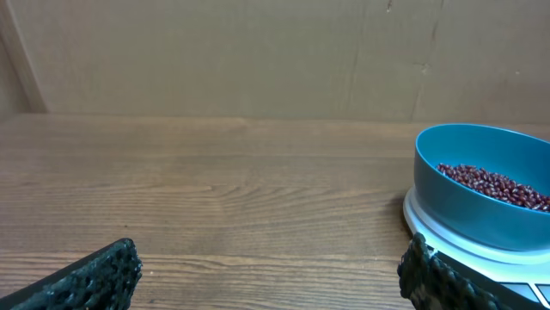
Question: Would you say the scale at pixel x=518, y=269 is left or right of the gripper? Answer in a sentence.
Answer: For alignment with the scale at pixel x=518, y=269, the direction of travel is right.

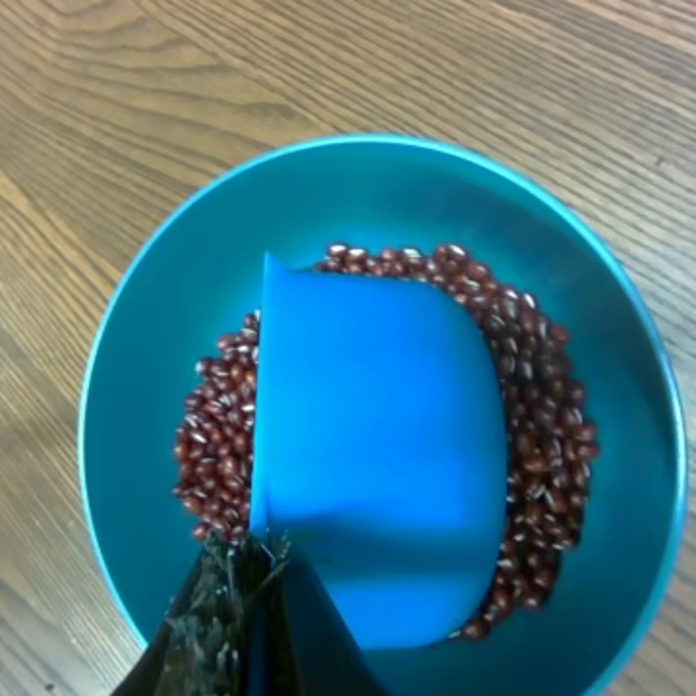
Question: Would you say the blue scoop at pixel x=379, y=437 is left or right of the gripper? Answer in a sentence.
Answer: For alignment with the blue scoop at pixel x=379, y=437, the direction of travel is right.

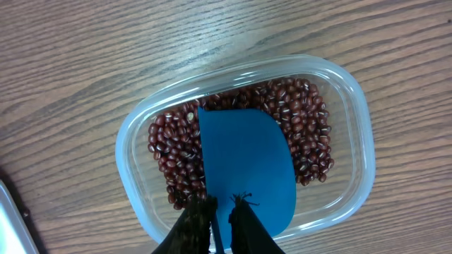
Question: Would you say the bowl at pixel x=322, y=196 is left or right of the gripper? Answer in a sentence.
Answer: For alignment with the bowl at pixel x=322, y=196, the direction of travel is right.

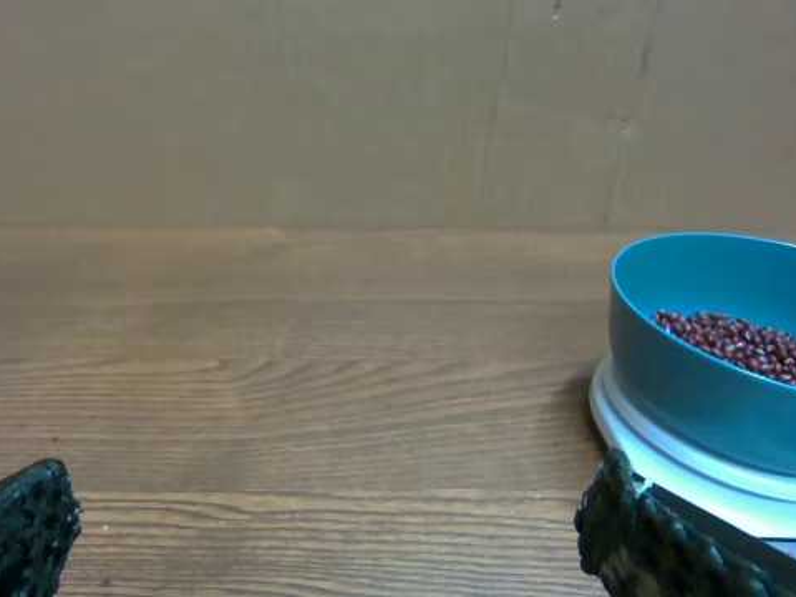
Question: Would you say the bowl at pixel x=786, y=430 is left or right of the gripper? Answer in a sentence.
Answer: For alignment with the bowl at pixel x=786, y=430, the direction of travel is right.

